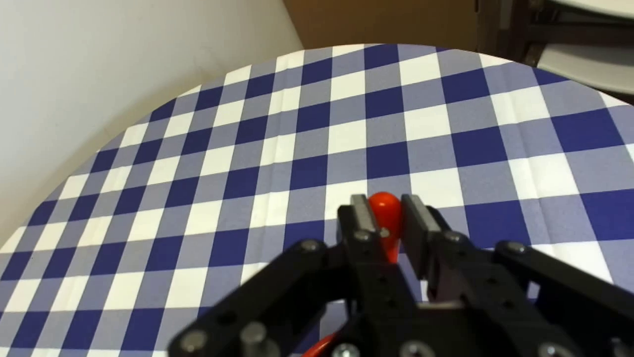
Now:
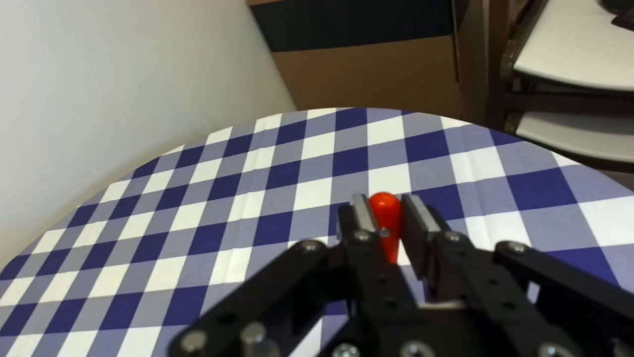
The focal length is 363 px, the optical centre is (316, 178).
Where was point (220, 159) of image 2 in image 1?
[242, 101]
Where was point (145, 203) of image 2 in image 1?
[169, 147]
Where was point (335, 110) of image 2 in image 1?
[362, 46]
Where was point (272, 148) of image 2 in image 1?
[298, 88]
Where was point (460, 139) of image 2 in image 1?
[501, 78]
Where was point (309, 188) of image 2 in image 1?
[342, 131]
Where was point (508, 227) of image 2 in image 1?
[553, 169]
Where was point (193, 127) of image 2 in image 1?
[198, 64]
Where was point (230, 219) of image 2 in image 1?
[262, 163]
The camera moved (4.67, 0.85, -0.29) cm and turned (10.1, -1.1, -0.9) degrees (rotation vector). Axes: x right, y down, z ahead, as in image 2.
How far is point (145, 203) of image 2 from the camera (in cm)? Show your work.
In image 1: (169, 147)
Lens distortion: small
Corrected for the turn = (169, 147) rotated by (-10.1, 1.1, 0.9) degrees = (177, 209)
Disparity in x = 177 - 145 = 32 px
Pixels from centre = 177 - 316 = -139 px
Depth = (focal length × move right - pixels from centre × move ahead) / disparity = (363 × 4.67 - (-139) × (-0.29)) / 32 = (1695.21 - 40.31) / 32 = 1654.9 / 32 = 51.7 cm
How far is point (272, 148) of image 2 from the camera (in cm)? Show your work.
In image 1: (298, 88)
Lens distortion: small
Corrected for the turn = (298, 88) rotated by (-10.1, 1.1, 0.9) degrees = (306, 154)
Disparity in x = 306 - 272 = 34 px
Pixels from centre = 306 - 316 = -10 px
Depth = (focal length × move right - pixels from centre × move ahead) / disparity = (363 × 4.67 - (-10) × (-0.29)) / 34 = (1695.21 - 2.9) / 34 = 1692.31 / 34 = 49.8 cm
